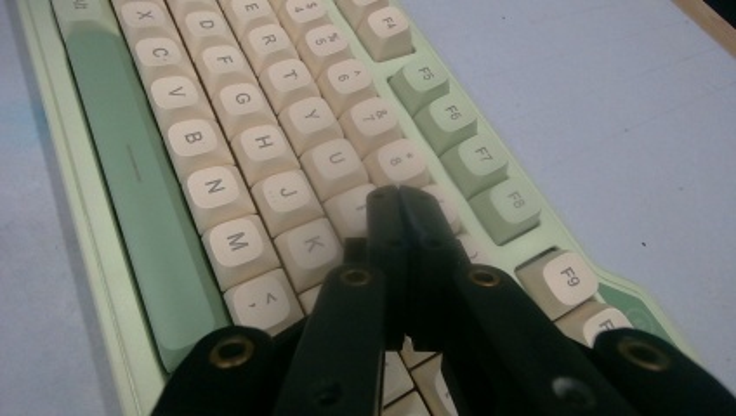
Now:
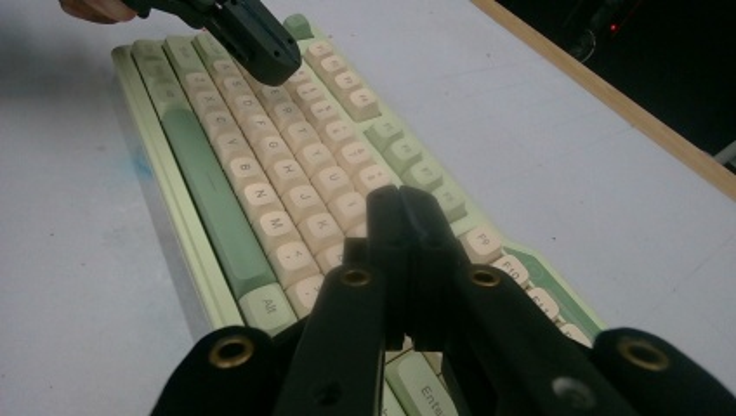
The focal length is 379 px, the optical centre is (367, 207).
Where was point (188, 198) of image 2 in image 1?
[99, 189]
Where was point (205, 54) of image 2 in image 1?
out of view
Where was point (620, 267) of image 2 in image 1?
[733, 290]
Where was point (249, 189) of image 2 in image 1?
[195, 179]
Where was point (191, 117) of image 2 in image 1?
[117, 45]
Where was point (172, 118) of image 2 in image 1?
[83, 47]
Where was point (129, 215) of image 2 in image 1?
[22, 204]
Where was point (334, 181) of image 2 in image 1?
[336, 165]
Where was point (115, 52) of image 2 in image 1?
out of view
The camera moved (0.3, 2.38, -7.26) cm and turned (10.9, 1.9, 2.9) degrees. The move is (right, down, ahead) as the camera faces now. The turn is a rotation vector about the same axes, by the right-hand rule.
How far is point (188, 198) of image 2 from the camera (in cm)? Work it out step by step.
Same point in image 1: (99, 189)
Lens distortion: small
Without the rotation = (99, 189) rotated by (-10.9, -1.9, -2.9) degrees = (77, 276)
Parallax in x = 77 - 188 = -111 px
Pixels from centre = 77 - 367 = -290 px
Depth = (focal length · move right - pixels from centre · move ahead) / parallax = (379 · 0.3 - (-290) · (-7.26)) / (-111) = (113.7 - 2105.4) / (-111) = -1991.7 / (-111) = 17.9 cm
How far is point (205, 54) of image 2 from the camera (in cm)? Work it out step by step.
Same point in image 1: out of view, so can't triangulate
Depth ≈ 24.0 cm
